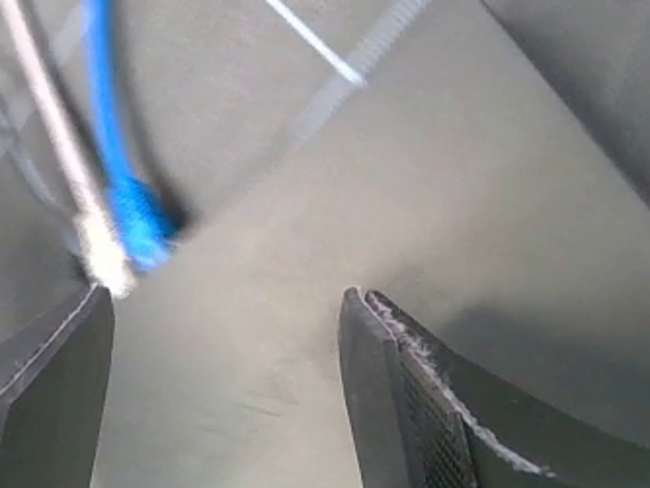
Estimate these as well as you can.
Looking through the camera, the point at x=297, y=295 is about one hundred eighty-three millimetres away.
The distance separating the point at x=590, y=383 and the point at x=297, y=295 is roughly sixty-six millimetres.
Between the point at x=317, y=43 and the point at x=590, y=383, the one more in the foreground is the point at x=590, y=383.
